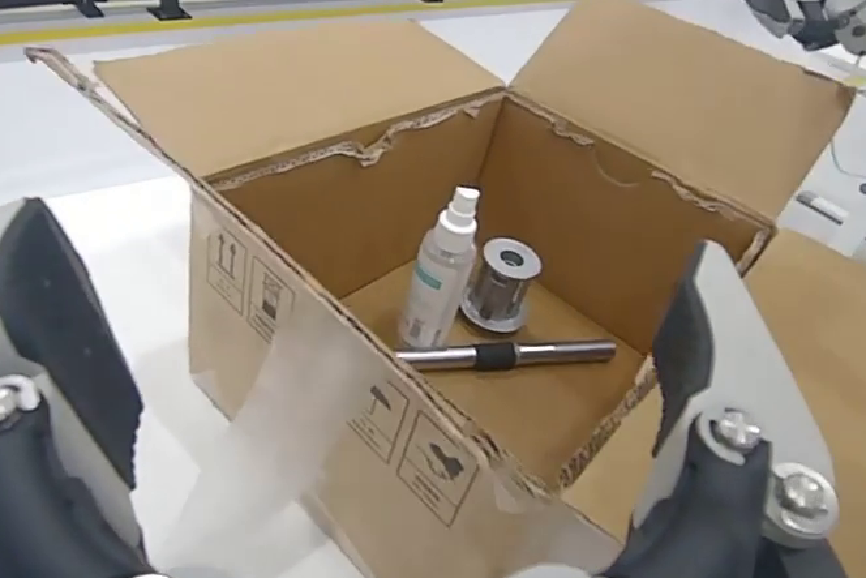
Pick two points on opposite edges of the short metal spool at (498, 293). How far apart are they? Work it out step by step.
Physical size ≈ 7.7 cm
Endpoints: (487, 332), (516, 239)
Apparent size = √((516 - 487)² + (332 - 239)²) = 97 px
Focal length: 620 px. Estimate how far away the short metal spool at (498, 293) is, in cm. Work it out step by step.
Depth = focal length × physical size / apparent size = 620 × 7.7 / 97 = 49.2 cm
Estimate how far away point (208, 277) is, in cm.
35.5
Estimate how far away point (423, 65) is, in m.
0.522
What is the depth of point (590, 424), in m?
0.457
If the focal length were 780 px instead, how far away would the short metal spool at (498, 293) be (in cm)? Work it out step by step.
Depth = focal length × physical size / apparent size = 780 × 7.7 / 97 = 61.9 cm
